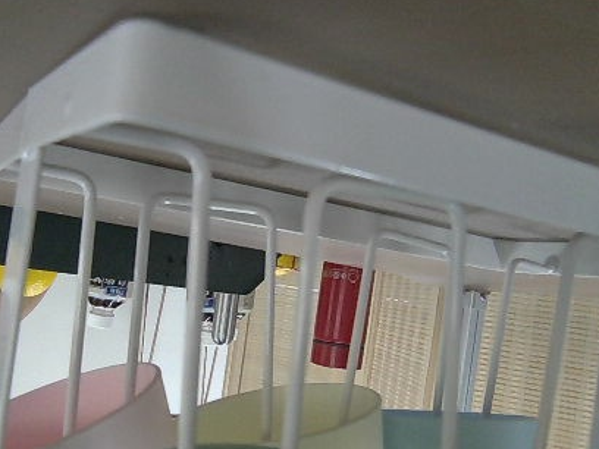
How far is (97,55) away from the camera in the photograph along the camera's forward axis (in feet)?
0.34

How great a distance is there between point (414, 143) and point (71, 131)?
0.190 feet

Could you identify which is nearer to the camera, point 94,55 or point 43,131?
point 94,55

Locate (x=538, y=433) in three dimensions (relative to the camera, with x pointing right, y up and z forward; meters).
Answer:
(0.063, -0.055, 0.181)

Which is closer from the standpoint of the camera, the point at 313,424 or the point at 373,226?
the point at 313,424

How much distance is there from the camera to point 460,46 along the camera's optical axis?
3.63 inches

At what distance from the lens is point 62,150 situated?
212mm

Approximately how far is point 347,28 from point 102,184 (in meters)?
0.15

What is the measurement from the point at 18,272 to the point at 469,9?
0.10m

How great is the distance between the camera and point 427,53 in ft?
0.32

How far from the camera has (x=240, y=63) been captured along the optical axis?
4.01 inches

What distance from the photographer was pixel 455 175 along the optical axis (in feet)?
0.41

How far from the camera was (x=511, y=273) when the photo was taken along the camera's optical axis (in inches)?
11.27

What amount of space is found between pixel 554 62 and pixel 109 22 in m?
0.06

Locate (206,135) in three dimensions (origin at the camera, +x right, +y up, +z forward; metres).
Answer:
(-0.013, 0.013, 0.099)

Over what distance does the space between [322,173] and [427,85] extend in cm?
9.3

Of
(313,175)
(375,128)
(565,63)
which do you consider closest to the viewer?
(565,63)

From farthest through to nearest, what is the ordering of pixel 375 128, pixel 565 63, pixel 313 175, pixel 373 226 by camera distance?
pixel 373 226
pixel 313 175
pixel 375 128
pixel 565 63

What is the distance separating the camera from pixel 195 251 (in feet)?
0.41

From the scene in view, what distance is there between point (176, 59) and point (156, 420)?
4.82 inches

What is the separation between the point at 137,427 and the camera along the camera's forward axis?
17.9cm

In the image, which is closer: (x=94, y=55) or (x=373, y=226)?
(x=94, y=55)

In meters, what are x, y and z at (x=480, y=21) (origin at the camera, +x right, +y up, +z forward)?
(0.021, 0.024, 0.084)
